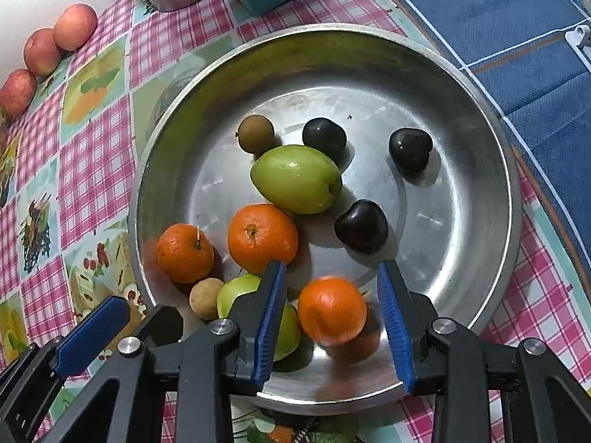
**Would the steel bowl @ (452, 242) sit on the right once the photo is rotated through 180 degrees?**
no

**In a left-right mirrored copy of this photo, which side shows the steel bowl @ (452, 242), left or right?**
left

